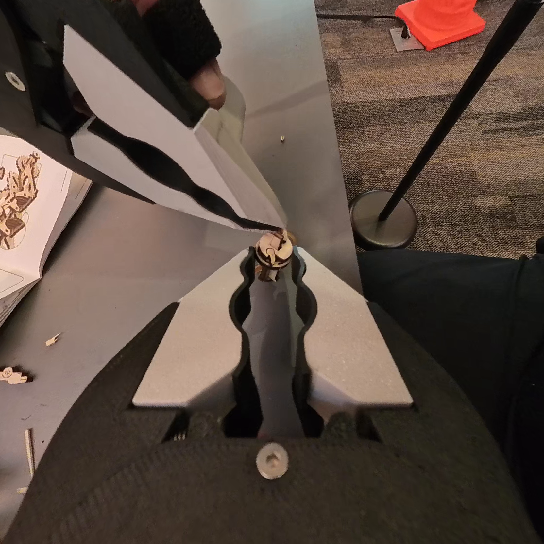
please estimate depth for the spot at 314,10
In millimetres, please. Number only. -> 253
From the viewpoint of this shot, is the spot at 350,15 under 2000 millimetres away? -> yes
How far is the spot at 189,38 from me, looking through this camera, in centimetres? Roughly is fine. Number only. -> 10
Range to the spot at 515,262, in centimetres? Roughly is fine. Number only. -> 22
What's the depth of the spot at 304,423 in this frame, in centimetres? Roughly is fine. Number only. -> 14
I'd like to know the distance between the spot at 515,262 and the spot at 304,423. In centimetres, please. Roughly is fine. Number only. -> 22
